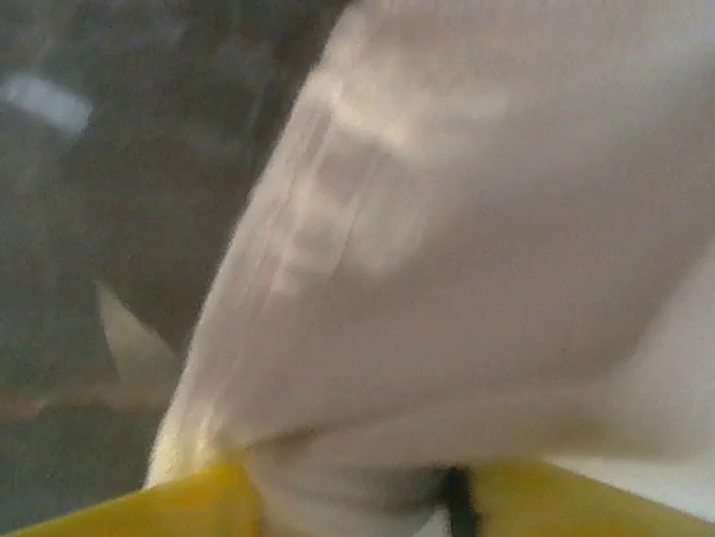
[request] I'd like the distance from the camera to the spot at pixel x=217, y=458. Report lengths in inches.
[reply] About 3.6 inches.
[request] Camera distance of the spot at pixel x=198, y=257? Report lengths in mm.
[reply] About 80 millimetres.
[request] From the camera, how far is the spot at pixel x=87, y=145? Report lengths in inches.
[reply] About 2.8 inches.
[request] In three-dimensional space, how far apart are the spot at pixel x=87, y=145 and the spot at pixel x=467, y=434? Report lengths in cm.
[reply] About 6.0 centimetres.
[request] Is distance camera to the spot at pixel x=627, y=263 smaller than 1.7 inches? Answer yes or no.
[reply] No.
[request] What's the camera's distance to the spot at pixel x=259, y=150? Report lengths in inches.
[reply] About 2.9 inches.
